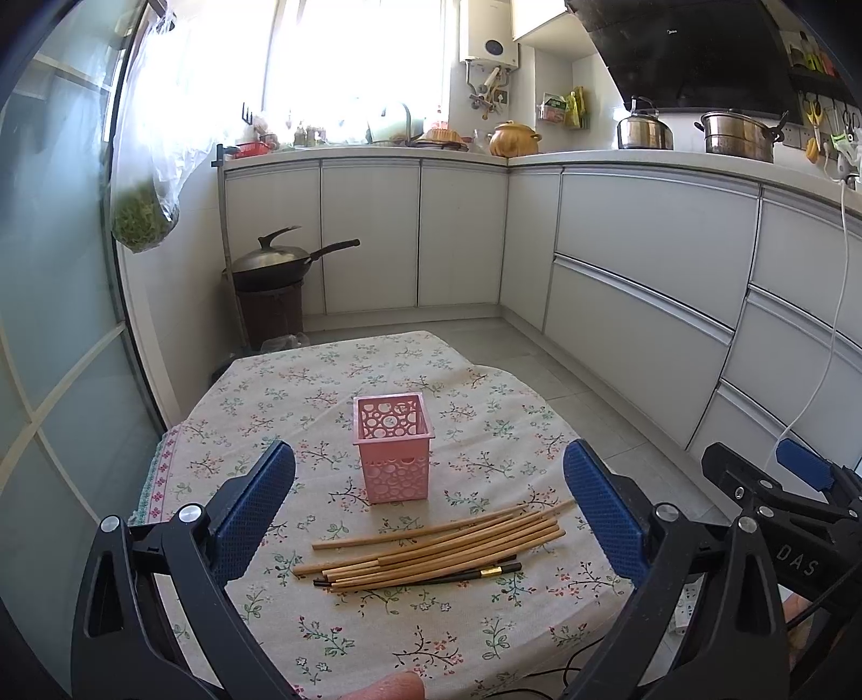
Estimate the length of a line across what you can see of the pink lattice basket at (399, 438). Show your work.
True span ≈ 6.7 cm
Edges: (359, 450), (428, 445)
Apparent span = √((428 − 359)² + (450 − 445)²) = 69 px
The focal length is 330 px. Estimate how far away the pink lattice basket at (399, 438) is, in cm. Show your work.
Depth = focal length × true span ÷ apparent span = 330 × 6.7 ÷ 69 = 32.0 cm
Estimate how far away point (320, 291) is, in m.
1.33
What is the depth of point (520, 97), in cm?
147.2
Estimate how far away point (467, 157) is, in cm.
122.6
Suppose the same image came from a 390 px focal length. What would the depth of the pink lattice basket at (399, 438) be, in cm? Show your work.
Depth = focal length × true span ÷ apparent span = 390 × 6.7 ÷ 69 = 37.9 cm
